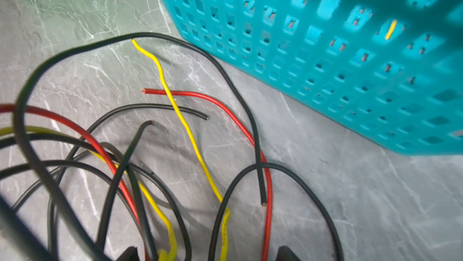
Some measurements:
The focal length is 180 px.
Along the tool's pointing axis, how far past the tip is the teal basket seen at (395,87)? 2.1 cm
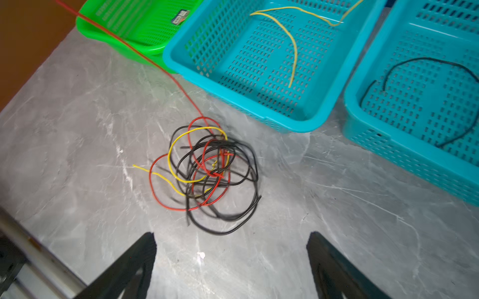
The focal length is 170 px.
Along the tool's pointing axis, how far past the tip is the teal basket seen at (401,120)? 21.3 cm
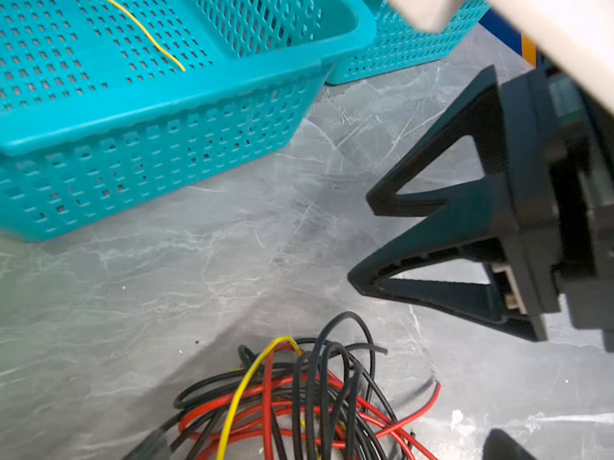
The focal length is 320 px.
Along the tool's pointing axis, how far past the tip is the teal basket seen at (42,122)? 5.8 cm
